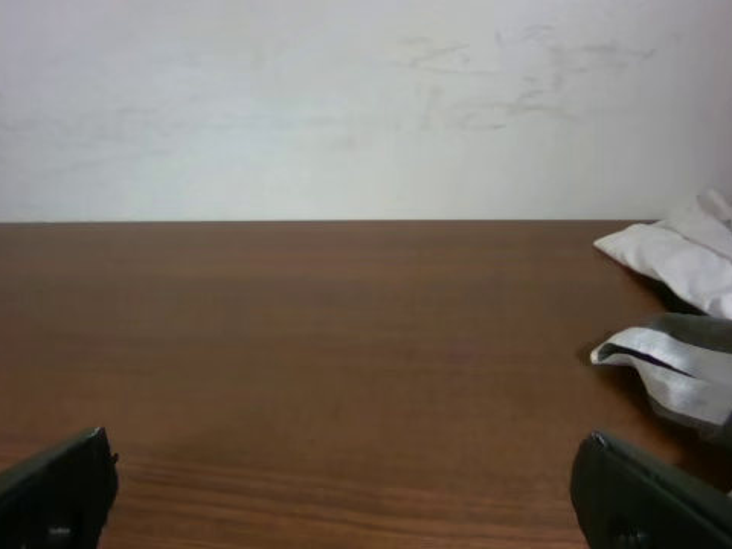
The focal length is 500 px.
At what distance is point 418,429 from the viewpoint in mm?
328

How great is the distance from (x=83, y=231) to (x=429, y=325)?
0.49 m

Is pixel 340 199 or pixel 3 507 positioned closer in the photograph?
pixel 3 507

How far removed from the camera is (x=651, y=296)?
1.511 ft

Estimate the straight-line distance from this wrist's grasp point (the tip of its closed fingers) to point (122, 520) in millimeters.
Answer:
245

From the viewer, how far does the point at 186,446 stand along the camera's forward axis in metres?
0.32

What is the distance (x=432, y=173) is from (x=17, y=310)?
1.552 ft

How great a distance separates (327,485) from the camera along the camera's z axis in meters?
0.29

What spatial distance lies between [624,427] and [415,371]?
14.2 centimetres

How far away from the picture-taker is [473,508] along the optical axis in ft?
0.91

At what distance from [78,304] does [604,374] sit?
1.571 feet

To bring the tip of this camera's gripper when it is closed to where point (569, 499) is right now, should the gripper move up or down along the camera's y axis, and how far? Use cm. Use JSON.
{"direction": "down", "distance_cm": 9.1}

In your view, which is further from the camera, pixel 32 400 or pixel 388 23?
pixel 388 23

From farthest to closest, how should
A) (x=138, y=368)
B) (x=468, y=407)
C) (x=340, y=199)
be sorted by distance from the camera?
(x=340, y=199), (x=138, y=368), (x=468, y=407)

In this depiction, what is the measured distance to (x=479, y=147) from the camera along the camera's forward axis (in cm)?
58.5

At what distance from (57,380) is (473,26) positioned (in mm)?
521

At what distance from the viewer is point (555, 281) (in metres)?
0.49

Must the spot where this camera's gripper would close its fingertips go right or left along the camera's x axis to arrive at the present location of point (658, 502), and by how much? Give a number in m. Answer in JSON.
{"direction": "right", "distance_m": 0.047}

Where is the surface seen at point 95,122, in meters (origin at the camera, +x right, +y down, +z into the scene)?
(-0.339, -0.190, 0.600)

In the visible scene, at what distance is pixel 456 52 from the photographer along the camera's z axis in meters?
0.54

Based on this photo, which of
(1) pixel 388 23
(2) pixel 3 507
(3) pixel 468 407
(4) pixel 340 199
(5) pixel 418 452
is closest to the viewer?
(2) pixel 3 507

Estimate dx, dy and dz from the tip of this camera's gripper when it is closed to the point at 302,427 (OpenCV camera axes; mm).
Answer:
(-38, 69, 237)

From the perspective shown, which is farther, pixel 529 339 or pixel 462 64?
pixel 462 64

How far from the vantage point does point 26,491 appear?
2.65 inches

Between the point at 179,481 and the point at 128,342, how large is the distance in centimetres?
17.1

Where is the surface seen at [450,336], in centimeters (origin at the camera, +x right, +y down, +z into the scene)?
(7.0, 5.2, 41.8)

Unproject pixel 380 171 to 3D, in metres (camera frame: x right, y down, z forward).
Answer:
(0.017, -0.126, 0.606)
